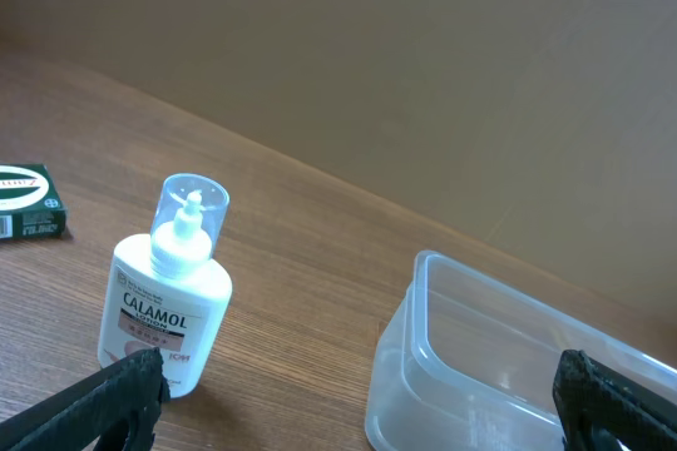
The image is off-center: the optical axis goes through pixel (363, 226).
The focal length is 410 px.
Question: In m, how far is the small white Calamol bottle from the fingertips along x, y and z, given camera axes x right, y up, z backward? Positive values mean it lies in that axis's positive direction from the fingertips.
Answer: (-0.091, 0.005, -0.098)

